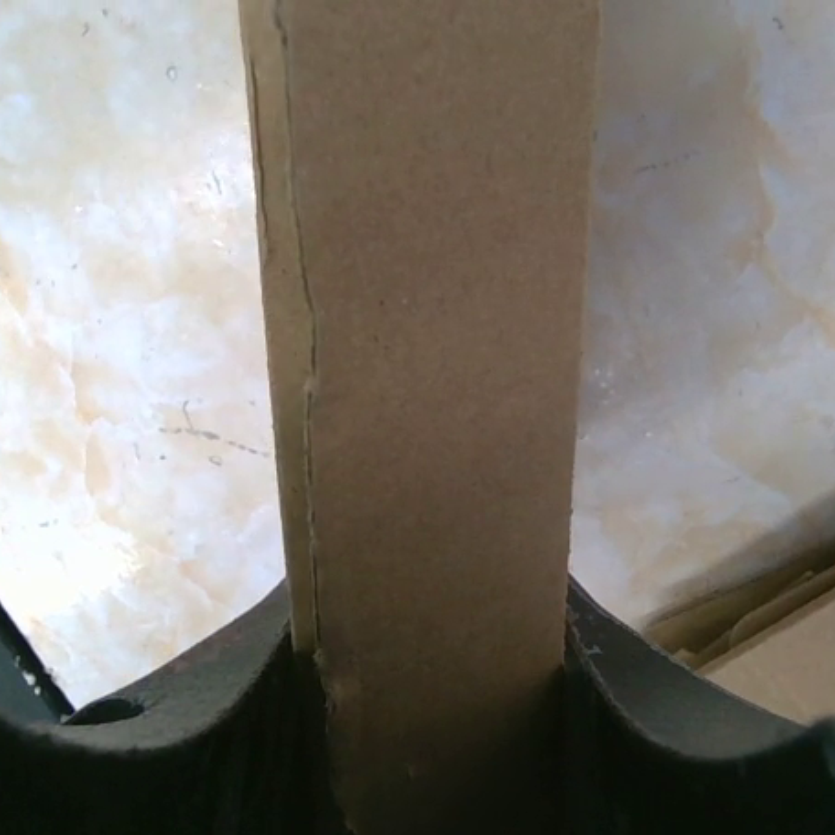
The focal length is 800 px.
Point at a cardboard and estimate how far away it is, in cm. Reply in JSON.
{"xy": [420, 96], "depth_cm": 6.9}
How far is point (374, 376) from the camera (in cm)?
7.7
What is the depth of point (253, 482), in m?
0.23
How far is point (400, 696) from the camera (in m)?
0.09
